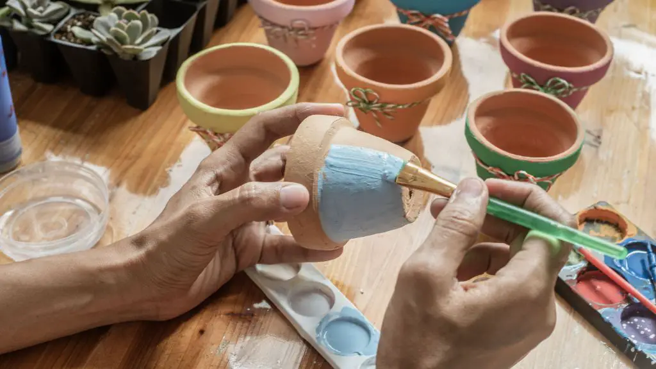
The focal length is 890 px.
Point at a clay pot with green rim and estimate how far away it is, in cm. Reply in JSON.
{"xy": [235, 86], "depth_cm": 64.1}
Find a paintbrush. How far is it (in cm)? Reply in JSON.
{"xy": [508, 211], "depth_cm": 45.8}
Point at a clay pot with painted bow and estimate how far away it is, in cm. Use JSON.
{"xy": [391, 77], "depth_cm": 67.1}
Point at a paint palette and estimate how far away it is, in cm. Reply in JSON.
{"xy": [319, 312], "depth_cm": 54.4}
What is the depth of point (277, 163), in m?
0.56
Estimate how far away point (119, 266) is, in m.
0.52
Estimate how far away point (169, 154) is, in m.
0.64
